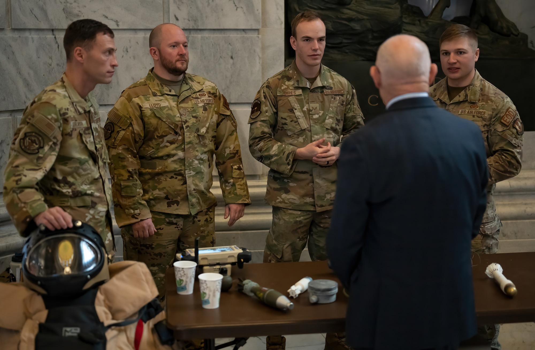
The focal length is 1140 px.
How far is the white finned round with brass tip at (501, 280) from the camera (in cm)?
417.9
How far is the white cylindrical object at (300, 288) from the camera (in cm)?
413.2
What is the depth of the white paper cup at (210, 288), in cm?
401.9
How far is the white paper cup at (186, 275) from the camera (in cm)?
413.1
